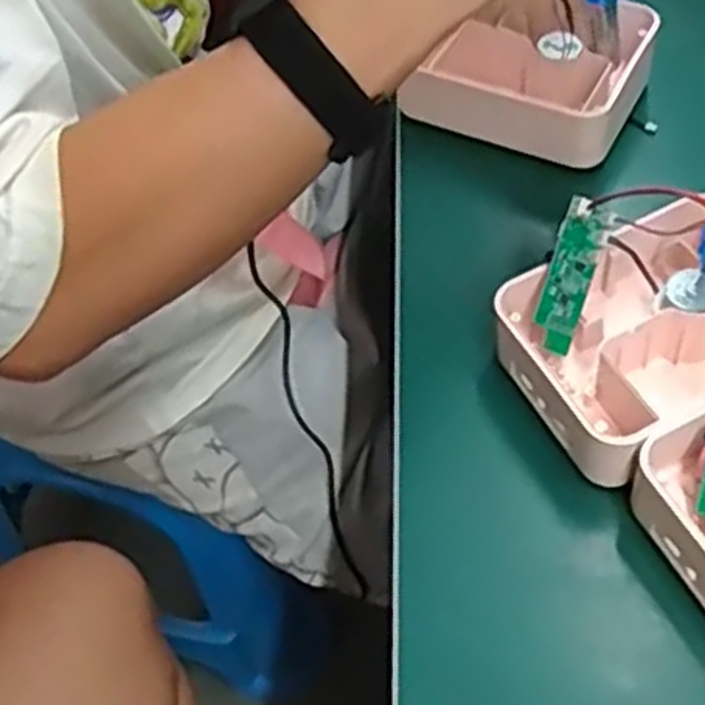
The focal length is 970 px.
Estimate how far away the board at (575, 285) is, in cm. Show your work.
Edges: (590, 202), (542, 344)
True size ≈ 7.0 cm
Size in pixels = √((590 - 542)² + (344 - 202)²) = 150 px
Depth = focal length · true size / size in pixels = 970 · 7.0 / 150 = 45.3 cm
